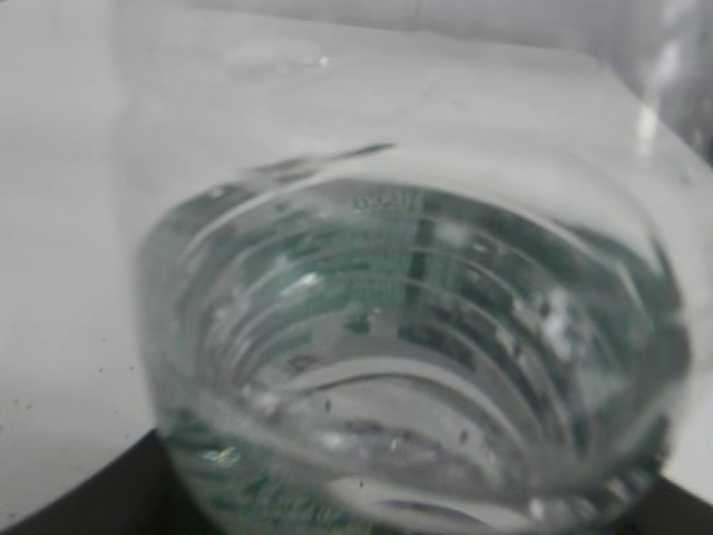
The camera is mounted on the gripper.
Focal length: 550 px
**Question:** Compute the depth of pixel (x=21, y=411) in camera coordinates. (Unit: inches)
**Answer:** Along the camera's viewing axis, pixel (x=21, y=411) is 6 in out.

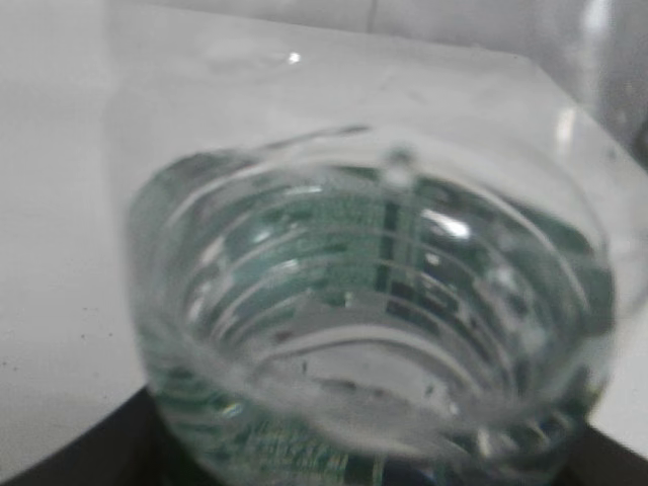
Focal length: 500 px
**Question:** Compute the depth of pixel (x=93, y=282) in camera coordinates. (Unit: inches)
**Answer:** Along the camera's viewing axis, pixel (x=93, y=282) is 7 in out.

